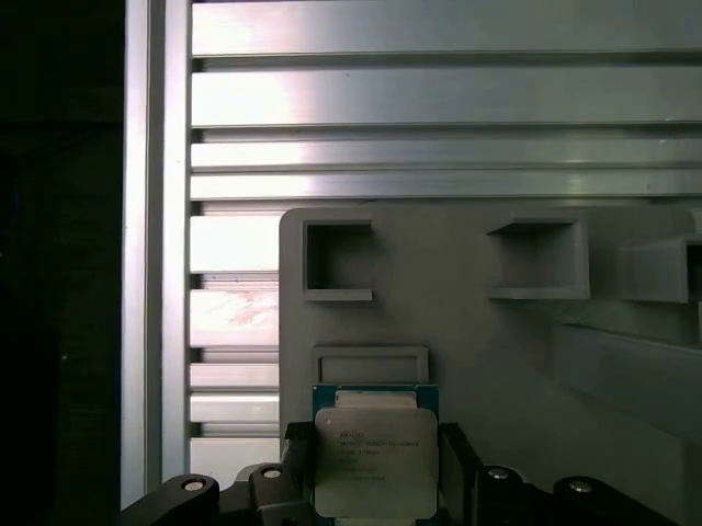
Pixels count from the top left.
the surface at (472, 29) camera range (m):
0.237
real distance the surface at (391, 353) to the surface at (328, 430) (m):
0.074
distance from camera to the surface at (672, 255) (m):
0.188
measured distance the cpu @ (375, 461) to the surface at (269, 126) (m):
0.178
nearest pick (the surface at (661, 498), the cpu @ (375, 461)):
cpu @ (375, 461)
